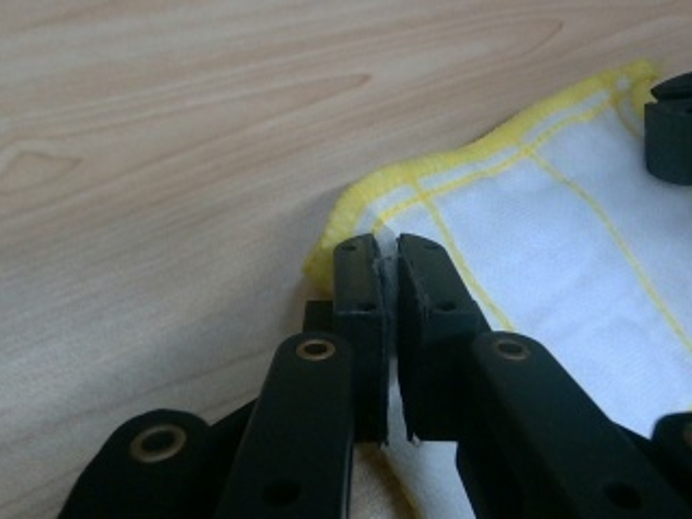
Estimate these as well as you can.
Question: Tell me the distance between the camera and pixel (303, 392).
[A] 3 centimeters
[B] 6 centimeters
Answer: [B] 6 centimeters

Question: At what distance from the camera does pixel (641, 107) appear?
[A] 17 centimeters
[B] 9 centimeters
[C] 2 centimeters
[D] 5 centimeters
Answer: [A] 17 centimeters

Question: In this picture, how far from the camera is pixel (606, 128)?
[A] 30 centimeters
[B] 16 centimeters
[C] 57 centimeters
[D] 9 centimeters
Answer: [B] 16 centimeters

Question: depth from camera for pixel (232, 405)
[A] 10 centimeters
[B] 17 centimeters
Answer: [A] 10 centimeters

